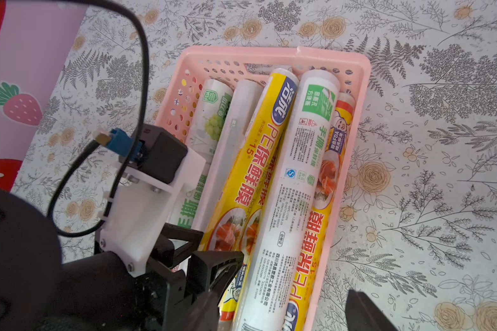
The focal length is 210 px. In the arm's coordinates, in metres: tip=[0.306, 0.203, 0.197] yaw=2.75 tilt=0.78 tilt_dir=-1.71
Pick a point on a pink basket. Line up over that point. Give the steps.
Pink basket: at (230, 65)
Where the gripper would land: (314, 275)
Error right in the image ≈ -0.104 m
Error up in the image ≈ 0.259 m
Image right, in the arm's axes = (cos(yaw), sin(yaw)) = (cos(2.75), sin(2.75)) = (-0.924, 0.382)
Image up, in the arm's axes = (-sin(yaw), cos(yaw)) = (-0.382, -0.924)
Move = error right * image right + error up * image up = -0.104 * (-0.924, 0.382) + 0.259 * (-0.382, -0.924) = (-0.003, -0.279) m
New position = tip + move = (0.306, 0.203) + (-0.003, -0.279) = (0.303, -0.076) m
Length of the move = sqrt((-0.003)^2 + (-0.279)^2) = 0.279 m
Lined up to begin with (within 0.02 m)? 0.279 >= 0.02, so no
